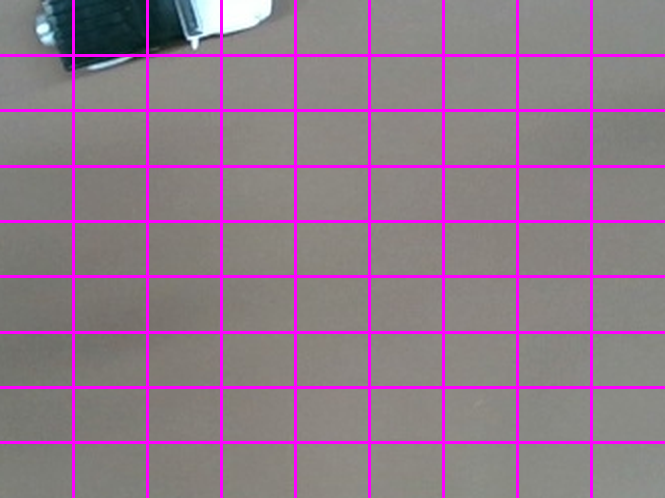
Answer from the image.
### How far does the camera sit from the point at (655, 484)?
about 62.1 cm

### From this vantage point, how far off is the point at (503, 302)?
about 54.9 cm

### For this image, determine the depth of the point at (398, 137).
about 49.8 cm

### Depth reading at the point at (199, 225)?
about 50.7 cm

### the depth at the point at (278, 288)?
about 52.8 cm

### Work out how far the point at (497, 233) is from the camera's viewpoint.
about 52.9 cm

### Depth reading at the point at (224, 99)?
about 47.9 cm

